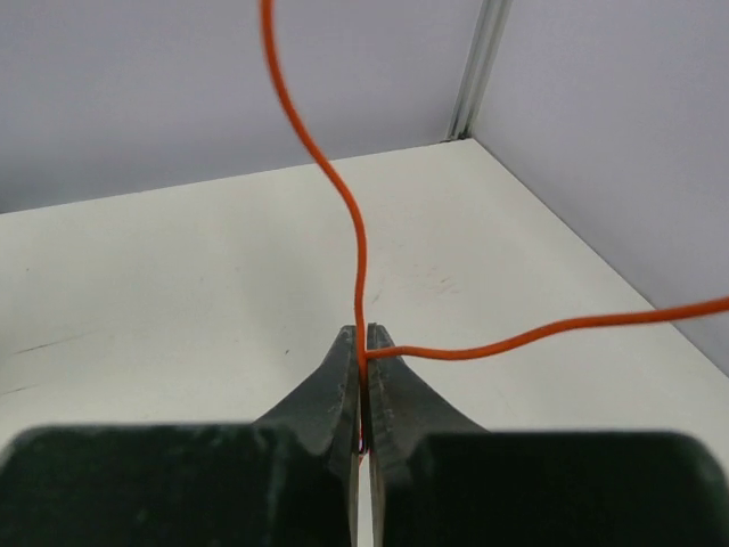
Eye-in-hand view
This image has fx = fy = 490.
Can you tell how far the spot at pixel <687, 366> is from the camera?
approximately 53.8 cm
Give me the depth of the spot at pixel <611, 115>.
approximately 60.9 cm
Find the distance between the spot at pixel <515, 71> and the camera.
approximately 73.5 cm
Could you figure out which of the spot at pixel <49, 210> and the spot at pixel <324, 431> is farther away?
the spot at pixel <49, 210>
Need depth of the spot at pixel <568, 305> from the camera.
approximately 58.1 cm
